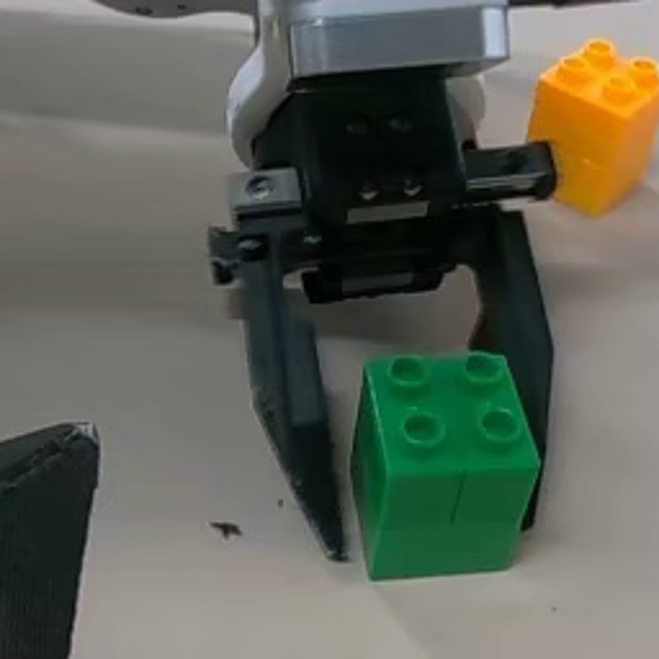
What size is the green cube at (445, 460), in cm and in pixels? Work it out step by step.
Actual span ~ 4.5 cm
Endpoints: (442, 360), (450, 573)
Span in pixels = sqrt((450 - 442)**2 + (573 - 360)**2) = 213 px
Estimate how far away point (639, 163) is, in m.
0.317
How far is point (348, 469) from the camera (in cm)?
23.3
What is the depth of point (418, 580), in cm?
21.5
